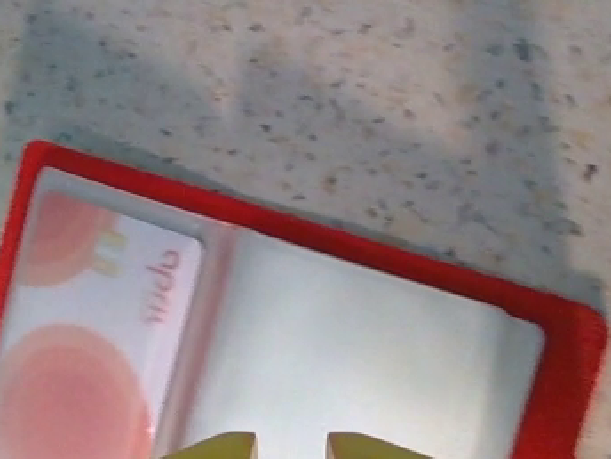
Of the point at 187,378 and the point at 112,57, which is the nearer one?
the point at 187,378

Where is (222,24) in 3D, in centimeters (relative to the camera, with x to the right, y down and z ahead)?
(-2.2, -5.4, 18.2)

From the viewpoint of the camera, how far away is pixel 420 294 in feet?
0.496

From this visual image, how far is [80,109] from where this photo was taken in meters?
0.202

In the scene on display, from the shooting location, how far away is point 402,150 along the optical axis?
0.159 metres

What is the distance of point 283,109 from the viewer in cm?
17.3

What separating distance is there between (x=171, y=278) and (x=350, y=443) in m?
0.096

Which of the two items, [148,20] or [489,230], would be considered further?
[148,20]

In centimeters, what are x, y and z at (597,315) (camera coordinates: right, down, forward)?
(5.7, 1.7, 13.9)

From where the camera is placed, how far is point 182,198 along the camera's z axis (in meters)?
0.178

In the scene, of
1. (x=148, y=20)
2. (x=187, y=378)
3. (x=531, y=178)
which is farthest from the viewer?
(x=148, y=20)

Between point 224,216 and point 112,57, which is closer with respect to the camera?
point 224,216

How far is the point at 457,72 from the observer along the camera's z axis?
15.5 cm

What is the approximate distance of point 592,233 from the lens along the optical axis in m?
0.141

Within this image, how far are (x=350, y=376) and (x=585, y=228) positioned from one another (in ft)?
0.191

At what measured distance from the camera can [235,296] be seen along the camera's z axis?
0.166m

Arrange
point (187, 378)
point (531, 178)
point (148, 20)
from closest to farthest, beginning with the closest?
1. point (531, 178)
2. point (187, 378)
3. point (148, 20)

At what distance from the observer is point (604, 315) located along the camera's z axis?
0.457 ft

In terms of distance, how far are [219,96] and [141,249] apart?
0.045m

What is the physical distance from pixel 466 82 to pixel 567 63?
0.021m

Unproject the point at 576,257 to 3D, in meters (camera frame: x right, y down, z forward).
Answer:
(0.055, 0.005, 0.142)

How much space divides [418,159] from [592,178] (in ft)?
0.120
